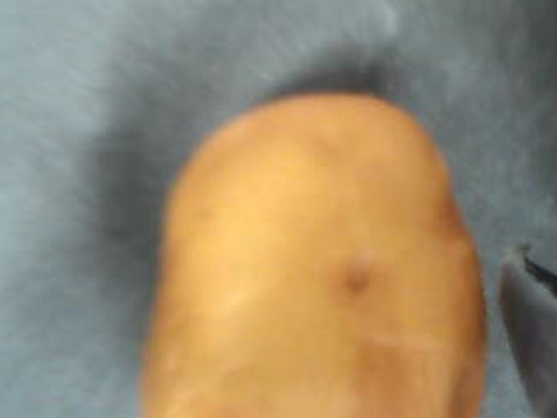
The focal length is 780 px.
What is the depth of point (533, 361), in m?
0.122
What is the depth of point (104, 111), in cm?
17.4
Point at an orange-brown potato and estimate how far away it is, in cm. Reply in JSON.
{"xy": [318, 342], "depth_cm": 11.4}
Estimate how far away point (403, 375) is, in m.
0.114
